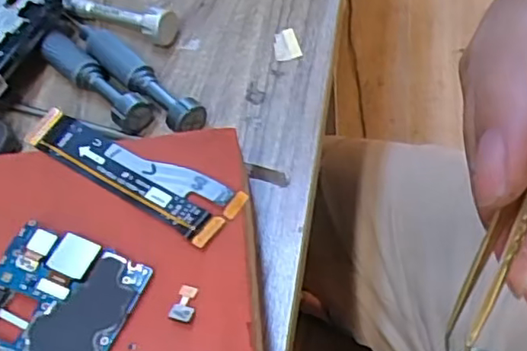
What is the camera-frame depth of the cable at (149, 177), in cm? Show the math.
Edges: (35, 131), (233, 220)
Real size parallel to the image plane: about 8.3 cm
Size in pixels = sqrt((233 - 35)^2 + (220 - 131)^2) = 217 px
Focal length: about 610 px
Distance = focal length * real size / size in pixels = 610 * 8.3 / 217 = 23.3 cm
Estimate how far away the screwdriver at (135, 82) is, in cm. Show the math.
Edges: (78, 27), (202, 129)
Real size parallel to the image plane: about 7.8 cm
Size in pixels = sqrt((202 - 78)^2 + (129 - 27)^2) = 161 px
Distance = focal length * real size / size in pixels = 610 * 7.8 / 161 = 29.6 cm
